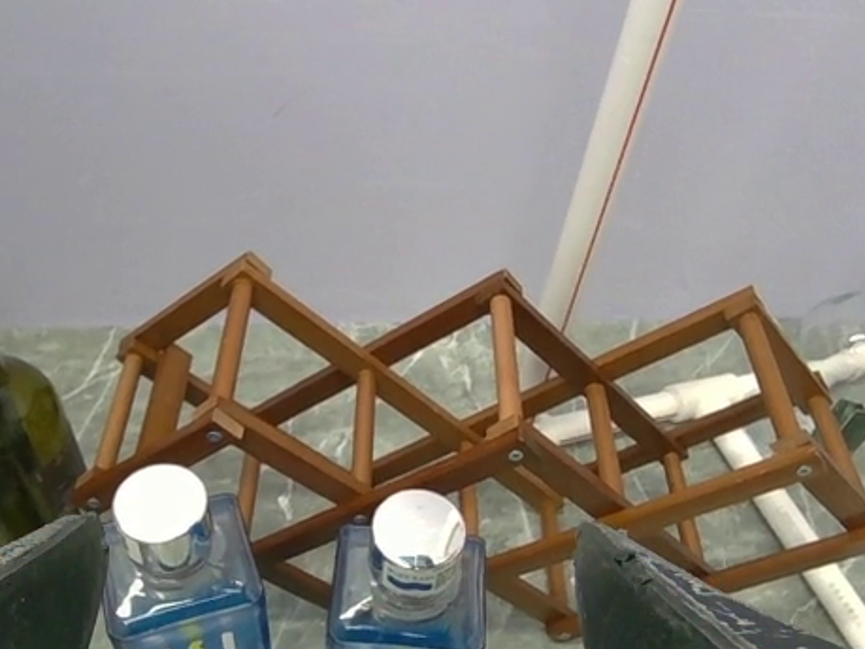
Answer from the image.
How far is the silver cap at (159,499) from where the picture was taken in inches? Reply in plain English.
Answer: The range from the camera to the silver cap at (159,499) is 11.4 inches.
How far is the blue container at (187,606) from where the picture was taken in inches? Reply in plain English.
Answer: The range from the camera to the blue container at (187,606) is 11.9 inches.
How far is the bottle at (409,559) from where the picture was taken in inches? Reply in plain English.
Answer: The range from the camera to the bottle at (409,559) is 11.2 inches.
Would you mind estimating how wide the silver cap at (159,499) is in inches? Reply in plain English.
Answer: Edge to edge, the silver cap at (159,499) spans 1.2 inches.
how far between the blue container at (187,606) and the bottle at (409,559)
I need it in inches. Reply in plain English.
Answer: A straight line from the blue container at (187,606) to the bottle at (409,559) would be 3.4 inches long.
